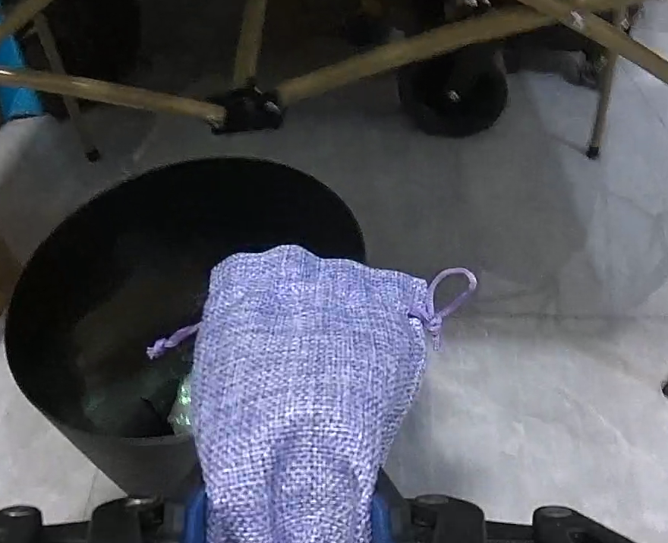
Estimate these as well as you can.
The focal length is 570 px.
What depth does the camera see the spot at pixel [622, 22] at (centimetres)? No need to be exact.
I'd say 62 centimetres.
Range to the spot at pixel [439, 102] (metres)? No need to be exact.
It's 0.79 metres away.
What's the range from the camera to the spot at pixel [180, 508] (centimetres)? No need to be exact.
Maybe 9 centimetres.
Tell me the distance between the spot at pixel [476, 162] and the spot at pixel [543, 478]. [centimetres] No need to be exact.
Roughly 47 centimetres in a straight line.
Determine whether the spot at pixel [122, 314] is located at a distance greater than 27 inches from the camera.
no
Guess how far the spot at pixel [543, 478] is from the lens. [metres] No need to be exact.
0.47 metres or so.
